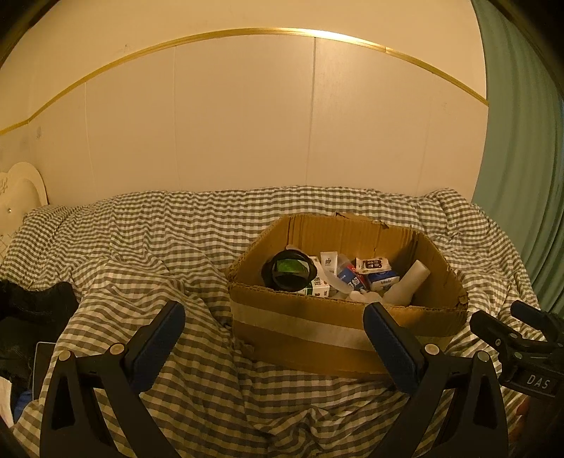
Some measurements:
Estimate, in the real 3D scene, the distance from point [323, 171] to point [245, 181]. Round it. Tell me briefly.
23 cm or so.
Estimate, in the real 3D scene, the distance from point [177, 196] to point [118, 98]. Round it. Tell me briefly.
43 cm or so.
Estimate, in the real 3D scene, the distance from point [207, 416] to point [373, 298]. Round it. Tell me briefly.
28 cm or so.
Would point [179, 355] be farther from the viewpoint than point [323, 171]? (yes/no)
no
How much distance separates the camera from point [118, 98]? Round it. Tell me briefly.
46 cm, roughly.
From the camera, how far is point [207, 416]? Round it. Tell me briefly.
It's 18 cm away.
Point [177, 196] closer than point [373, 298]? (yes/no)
no
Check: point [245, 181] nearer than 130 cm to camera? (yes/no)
yes
